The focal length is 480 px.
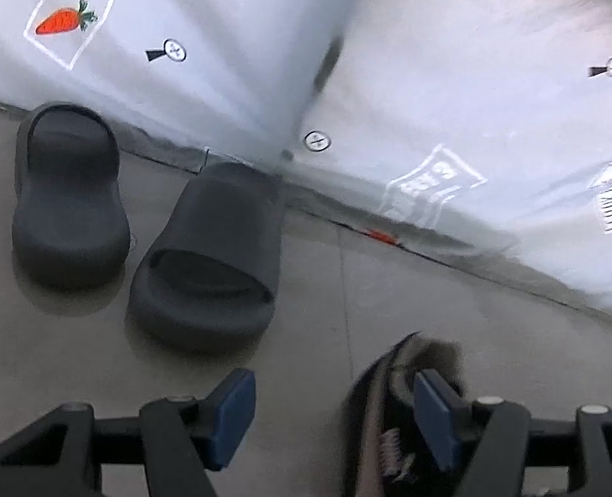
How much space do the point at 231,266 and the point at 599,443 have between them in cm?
30.6

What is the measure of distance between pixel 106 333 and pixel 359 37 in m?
0.37

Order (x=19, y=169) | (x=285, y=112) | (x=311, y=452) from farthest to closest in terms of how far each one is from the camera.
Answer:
1. (x=285, y=112)
2. (x=19, y=169)
3. (x=311, y=452)

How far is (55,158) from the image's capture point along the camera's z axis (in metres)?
0.40

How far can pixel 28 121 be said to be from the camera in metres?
0.40

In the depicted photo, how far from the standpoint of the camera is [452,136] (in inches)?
20.92

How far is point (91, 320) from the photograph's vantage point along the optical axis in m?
0.33

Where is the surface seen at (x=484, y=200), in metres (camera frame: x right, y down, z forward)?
(0.226, -0.063, 0.581)

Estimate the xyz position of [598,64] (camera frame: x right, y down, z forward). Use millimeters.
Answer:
(338, -220, 460)

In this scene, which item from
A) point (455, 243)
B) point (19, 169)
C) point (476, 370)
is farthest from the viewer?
point (455, 243)

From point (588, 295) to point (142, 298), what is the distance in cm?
65.9

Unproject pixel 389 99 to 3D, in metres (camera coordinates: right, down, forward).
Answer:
(0.090, -0.165, 0.508)

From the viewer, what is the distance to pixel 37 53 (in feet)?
1.52

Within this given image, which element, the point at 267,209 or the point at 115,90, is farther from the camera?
the point at 115,90

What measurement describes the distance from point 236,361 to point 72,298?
0.14 meters

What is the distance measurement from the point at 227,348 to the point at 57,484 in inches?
11.43

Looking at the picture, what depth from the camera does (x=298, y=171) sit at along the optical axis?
0.56m

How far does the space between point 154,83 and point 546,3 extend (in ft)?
1.44

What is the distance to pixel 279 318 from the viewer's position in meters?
0.41

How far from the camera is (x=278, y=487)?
28.5 cm

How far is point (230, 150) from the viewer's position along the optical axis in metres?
0.54

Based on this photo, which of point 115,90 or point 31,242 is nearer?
point 31,242
